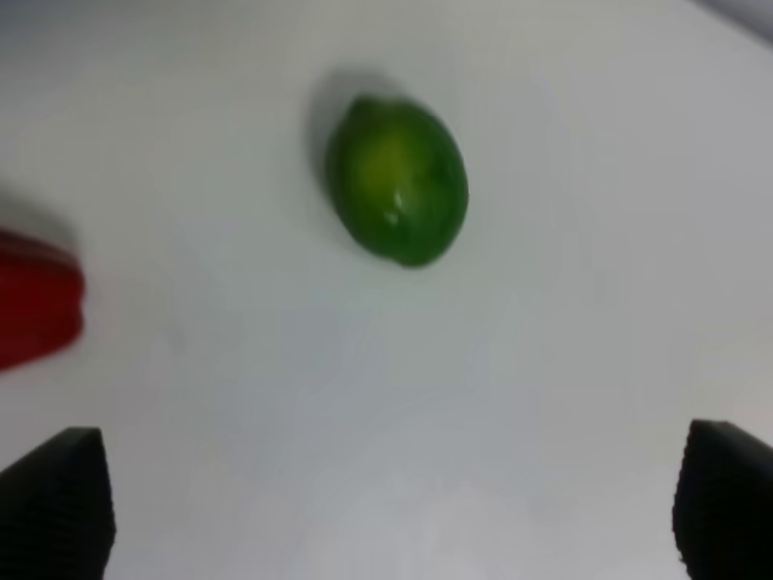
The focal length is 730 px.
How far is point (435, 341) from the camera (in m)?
0.394
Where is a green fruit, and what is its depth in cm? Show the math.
Location: (396, 178)
Edge pixels: (360, 244), (433, 116)
Size in the image = sqrt((433 - 360)**2 + (244 - 116)**2) = 147 px
Real size ~ 6.8 cm
Distance = focal length * real size / size in the image = 730 * 6.8 / 147 = 33.8 cm
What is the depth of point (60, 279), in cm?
31.8
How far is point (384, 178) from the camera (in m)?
0.323
